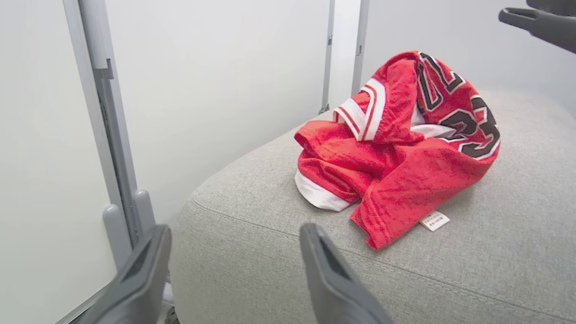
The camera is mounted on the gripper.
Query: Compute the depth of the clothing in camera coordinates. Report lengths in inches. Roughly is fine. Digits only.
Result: 14
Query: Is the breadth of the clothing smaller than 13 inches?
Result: Yes.
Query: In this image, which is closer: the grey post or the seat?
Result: seat
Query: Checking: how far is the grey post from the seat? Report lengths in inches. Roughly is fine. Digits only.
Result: 25
